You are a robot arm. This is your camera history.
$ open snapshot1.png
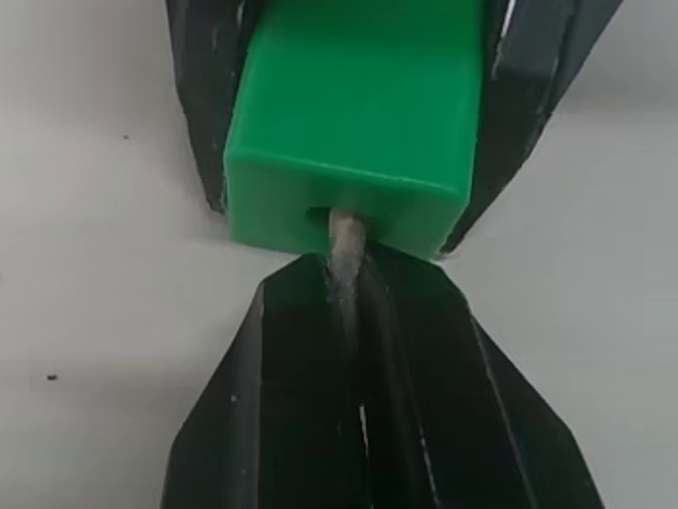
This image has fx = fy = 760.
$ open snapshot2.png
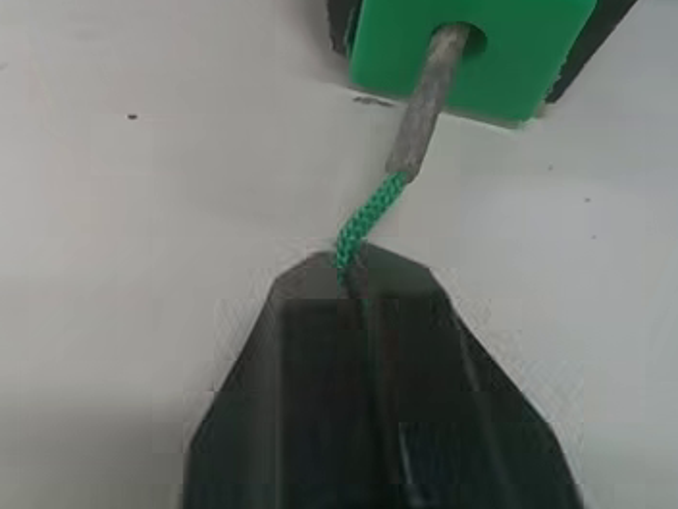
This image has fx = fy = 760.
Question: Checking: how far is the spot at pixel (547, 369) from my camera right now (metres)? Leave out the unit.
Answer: 0.094

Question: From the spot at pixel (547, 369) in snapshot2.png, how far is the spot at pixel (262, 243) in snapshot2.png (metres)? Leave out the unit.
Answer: 0.038

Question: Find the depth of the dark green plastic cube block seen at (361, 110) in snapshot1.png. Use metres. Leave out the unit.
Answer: 0.087

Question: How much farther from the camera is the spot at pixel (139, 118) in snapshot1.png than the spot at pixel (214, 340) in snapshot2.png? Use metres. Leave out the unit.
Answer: 0.025

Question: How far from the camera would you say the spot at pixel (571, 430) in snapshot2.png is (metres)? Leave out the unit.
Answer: 0.091

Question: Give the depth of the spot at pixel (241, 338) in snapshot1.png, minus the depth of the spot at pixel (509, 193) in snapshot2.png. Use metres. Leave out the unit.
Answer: -0.025

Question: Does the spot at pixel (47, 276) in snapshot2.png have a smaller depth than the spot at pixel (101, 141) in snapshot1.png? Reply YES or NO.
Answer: YES.

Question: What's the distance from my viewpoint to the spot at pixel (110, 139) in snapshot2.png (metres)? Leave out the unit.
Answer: 0.098

